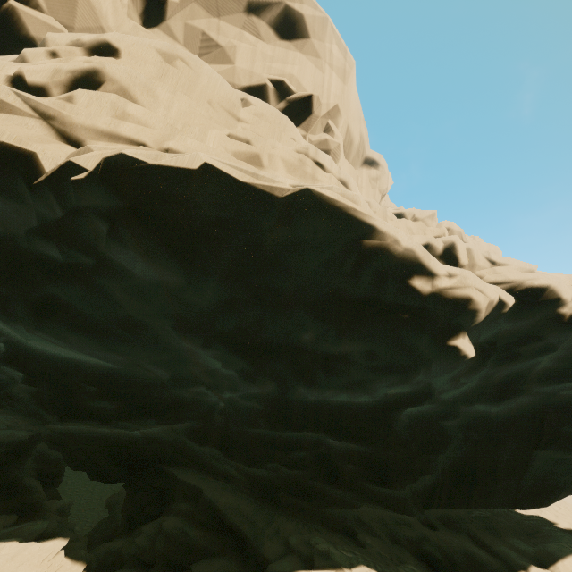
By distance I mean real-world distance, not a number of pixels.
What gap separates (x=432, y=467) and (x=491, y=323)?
5.31 meters

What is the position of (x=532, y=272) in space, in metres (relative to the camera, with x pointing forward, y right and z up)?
(8.96, 7.71, 0.43)

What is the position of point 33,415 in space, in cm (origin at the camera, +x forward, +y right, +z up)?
(982, -867, -443)

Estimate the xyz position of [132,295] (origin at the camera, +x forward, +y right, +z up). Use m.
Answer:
(6.26, -3.36, -0.21)

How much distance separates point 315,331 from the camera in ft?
22.9

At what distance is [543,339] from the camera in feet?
26.1

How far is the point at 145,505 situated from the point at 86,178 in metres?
13.6

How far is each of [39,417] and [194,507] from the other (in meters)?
6.07

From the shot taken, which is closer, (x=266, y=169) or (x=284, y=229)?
(x=284, y=229)

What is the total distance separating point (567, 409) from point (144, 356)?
14179mm

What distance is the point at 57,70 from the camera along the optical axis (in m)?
6.36

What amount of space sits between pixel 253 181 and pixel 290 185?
75cm

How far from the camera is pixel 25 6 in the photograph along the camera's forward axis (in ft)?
41.1

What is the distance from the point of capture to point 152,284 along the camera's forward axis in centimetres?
602

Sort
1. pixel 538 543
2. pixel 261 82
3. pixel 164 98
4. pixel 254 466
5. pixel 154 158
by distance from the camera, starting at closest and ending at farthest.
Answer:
pixel 154 158, pixel 164 98, pixel 254 466, pixel 538 543, pixel 261 82

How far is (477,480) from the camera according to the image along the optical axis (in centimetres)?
1102

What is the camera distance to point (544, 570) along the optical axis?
9.53m

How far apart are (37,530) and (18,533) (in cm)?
34

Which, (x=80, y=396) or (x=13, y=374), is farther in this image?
(x=13, y=374)

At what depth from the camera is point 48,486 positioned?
9953 mm

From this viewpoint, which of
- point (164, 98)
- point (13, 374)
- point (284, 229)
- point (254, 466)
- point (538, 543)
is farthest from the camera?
point (538, 543)

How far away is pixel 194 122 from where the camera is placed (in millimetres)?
7496

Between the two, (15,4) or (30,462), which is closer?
(30,462)
